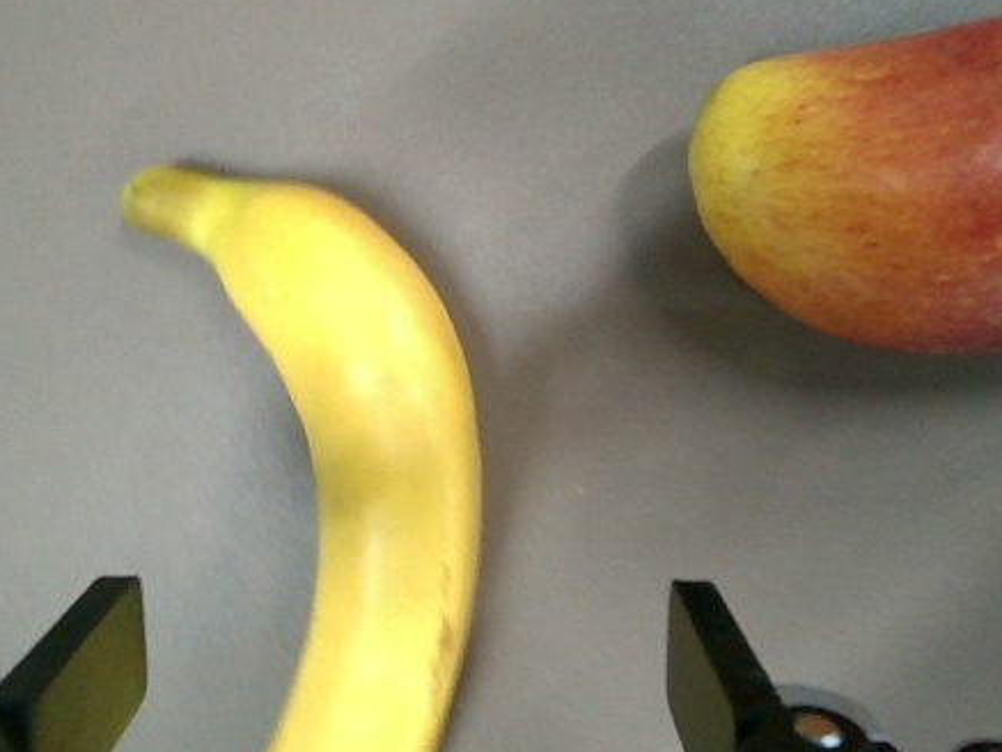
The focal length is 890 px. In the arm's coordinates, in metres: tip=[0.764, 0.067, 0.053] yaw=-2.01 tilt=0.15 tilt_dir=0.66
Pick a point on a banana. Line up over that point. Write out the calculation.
Banana: pixel (381, 468)
Spot straight below the gripper: (424, 589)
Gap right in the image: about -0.008 m
Gap up in the image: about 0.025 m
Image right, in the arm's axes = (cos(yaw), sin(yaw)) = (cos(-2.01), sin(-2.01)) = (-0.425, -0.905)
Image up, in the arm's axes = (-sin(yaw), cos(yaw)) = (0.905, -0.425)
Move = gap right * image right + gap up * image up = -0.008 * (-0.425, -0.905) + 0.025 * (0.905, -0.425) = (0.026, -0.003) m
Goal = tip + move = (0.764, 0.067) + (0.026, -0.003) = (0.790, 0.064) m
Length of the move = sqrt(0.026^2 + (-0.003)^2) = 0.026 m
Already lined up (within 0.02 m)? 0.026 >= 0.02, so no
